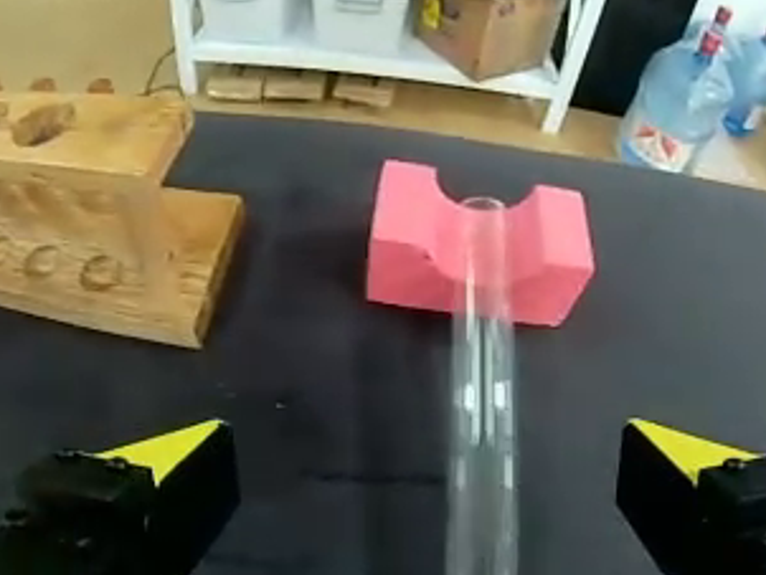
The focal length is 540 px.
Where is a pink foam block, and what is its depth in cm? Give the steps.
Pixel: (417, 246)
Edge pixels: (372, 230), (593, 262)
Span in the image = sqrt((593 - 372)^2 + (262 - 230)^2) = 223 px
Actual span ≈ 8.0 cm
Depth = focal length * actual span / span in the image = 540 * 8.0 / 223 = 19.4 cm
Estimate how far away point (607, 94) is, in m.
1.69
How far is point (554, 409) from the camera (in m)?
0.19
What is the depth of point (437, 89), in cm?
165.3
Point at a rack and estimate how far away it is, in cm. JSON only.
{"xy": [11, 196], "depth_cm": 15.8}
